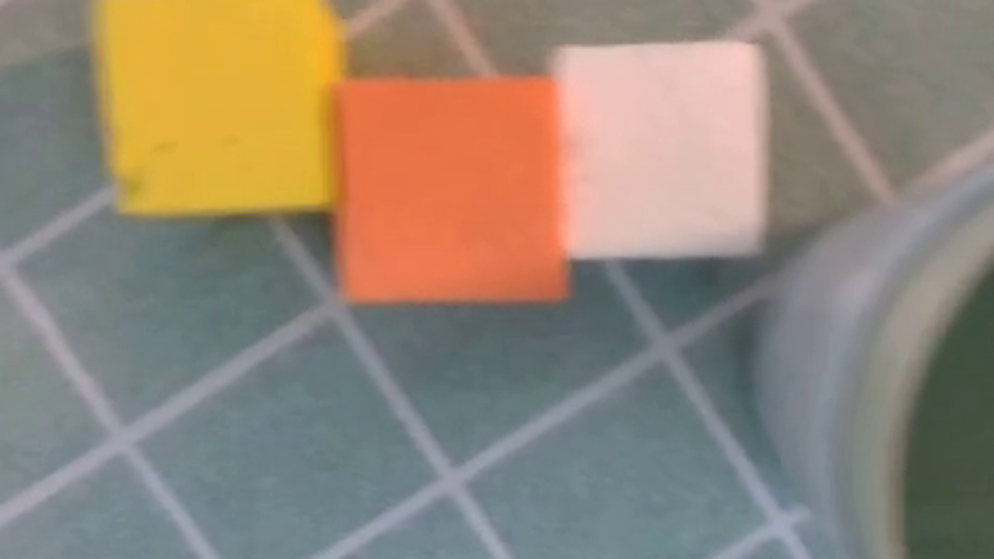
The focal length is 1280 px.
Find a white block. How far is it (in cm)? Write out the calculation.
Position in the image: (665, 119)
Edges: (658, 46), (665, 257)
Size in the image = √((665 - 658)² + (257 - 46)²) = 211 px
True size ≈ 3.4 cm
Depth = focal length · true size / size in the image = 1280 · 3.4 / 211 = 20.6 cm
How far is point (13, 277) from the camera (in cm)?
24.6
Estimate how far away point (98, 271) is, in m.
0.245
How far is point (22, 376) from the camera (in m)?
0.248
